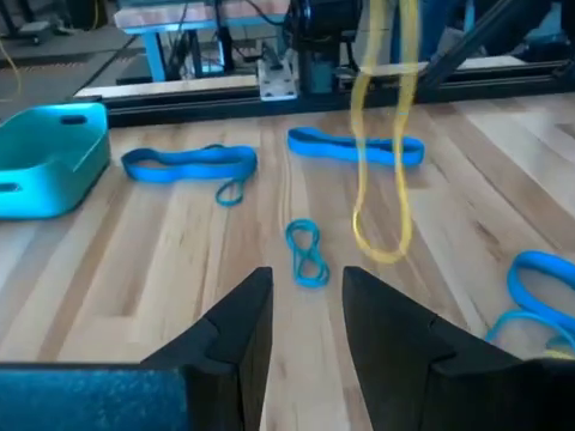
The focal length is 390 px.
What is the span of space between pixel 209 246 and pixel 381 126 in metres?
0.28

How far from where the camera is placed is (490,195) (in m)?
0.36

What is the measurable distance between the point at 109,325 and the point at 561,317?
290 mm

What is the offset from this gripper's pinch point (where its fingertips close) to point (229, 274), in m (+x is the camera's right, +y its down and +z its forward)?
(-0.052, 0.025, 0.185)

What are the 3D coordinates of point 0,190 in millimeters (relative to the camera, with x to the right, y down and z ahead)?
(-254, -22, 333)

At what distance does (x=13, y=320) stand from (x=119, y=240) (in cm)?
9.8

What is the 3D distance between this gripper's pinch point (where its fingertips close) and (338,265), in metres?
0.19

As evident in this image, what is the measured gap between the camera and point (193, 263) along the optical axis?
1.006 ft

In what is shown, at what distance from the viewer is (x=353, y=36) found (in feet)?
1.58

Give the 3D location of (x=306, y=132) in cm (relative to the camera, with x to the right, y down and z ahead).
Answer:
(2.1, -9.7, 45.7)

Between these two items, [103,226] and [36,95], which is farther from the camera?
[36,95]

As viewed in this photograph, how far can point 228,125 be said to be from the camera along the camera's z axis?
51.6cm

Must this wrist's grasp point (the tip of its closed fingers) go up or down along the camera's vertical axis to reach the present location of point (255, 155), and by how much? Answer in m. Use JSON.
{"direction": "up", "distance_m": 0.084}

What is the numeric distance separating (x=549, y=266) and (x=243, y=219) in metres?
0.24

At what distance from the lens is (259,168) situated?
0.42 meters

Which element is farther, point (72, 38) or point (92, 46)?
point (72, 38)

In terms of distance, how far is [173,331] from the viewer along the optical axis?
0.26m

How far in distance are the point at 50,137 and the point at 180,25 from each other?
3.705 feet

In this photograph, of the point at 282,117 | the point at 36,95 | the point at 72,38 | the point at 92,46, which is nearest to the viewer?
the point at 282,117

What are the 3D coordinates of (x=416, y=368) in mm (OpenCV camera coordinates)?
(21, 25, 64)

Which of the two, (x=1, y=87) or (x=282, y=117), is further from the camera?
(x=1, y=87)

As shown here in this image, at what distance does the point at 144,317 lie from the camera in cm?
26.5

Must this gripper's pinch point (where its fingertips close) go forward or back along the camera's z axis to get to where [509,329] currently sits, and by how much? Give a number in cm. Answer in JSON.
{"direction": "forward", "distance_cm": 13.5}

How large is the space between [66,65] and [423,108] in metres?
4.24

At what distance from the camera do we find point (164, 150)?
0.47 metres

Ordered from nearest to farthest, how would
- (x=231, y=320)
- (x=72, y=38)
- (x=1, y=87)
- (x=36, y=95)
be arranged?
(x=231, y=320)
(x=36, y=95)
(x=1, y=87)
(x=72, y=38)

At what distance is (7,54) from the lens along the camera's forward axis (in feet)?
13.37
